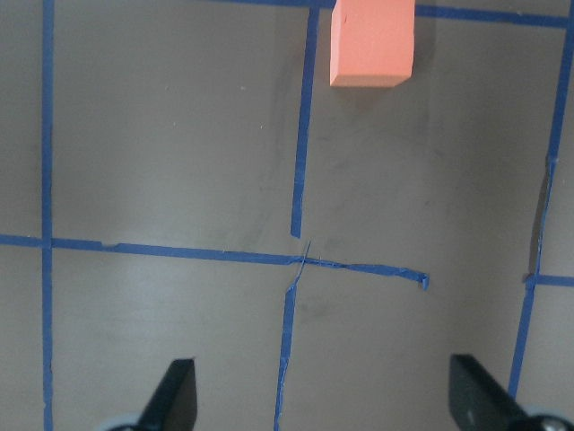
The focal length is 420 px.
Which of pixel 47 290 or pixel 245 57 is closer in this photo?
pixel 245 57

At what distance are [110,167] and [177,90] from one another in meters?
0.097

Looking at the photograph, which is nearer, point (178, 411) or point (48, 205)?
point (178, 411)

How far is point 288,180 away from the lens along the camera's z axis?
1.296ft

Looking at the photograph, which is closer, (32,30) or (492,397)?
(492,397)

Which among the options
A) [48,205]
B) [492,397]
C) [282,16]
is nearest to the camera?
[492,397]

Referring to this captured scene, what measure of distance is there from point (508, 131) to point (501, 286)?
0.150m

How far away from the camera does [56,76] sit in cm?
38.2

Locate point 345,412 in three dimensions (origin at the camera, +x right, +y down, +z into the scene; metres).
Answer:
(0.060, 0.203, 0.431)

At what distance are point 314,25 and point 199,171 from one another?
0.169 metres

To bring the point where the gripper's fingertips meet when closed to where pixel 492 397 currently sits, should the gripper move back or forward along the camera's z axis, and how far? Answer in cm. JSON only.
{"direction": "back", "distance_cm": 4.5}

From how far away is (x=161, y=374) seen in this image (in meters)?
0.427

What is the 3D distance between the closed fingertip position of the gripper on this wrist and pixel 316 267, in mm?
248

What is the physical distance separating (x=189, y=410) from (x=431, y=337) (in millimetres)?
336

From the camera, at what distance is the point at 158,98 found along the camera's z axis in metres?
0.384

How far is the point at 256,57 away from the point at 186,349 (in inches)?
11.53

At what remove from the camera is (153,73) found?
14.99 inches

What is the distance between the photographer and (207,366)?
1.394ft

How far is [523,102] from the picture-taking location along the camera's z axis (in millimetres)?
381

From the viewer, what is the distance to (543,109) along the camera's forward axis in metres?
0.382

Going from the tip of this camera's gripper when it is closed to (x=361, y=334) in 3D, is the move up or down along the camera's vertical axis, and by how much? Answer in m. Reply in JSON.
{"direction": "down", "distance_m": 0.060}

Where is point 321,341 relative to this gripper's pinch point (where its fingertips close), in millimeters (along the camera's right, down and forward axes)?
(21, 68, 259)

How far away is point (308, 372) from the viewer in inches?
16.73

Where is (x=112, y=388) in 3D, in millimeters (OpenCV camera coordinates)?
(-182, 177, 430)

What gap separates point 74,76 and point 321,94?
0.746ft

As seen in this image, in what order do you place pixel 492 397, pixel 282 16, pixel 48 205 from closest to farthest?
pixel 492 397 < pixel 282 16 < pixel 48 205

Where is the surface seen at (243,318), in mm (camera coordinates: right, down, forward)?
(-45, 101, 417)
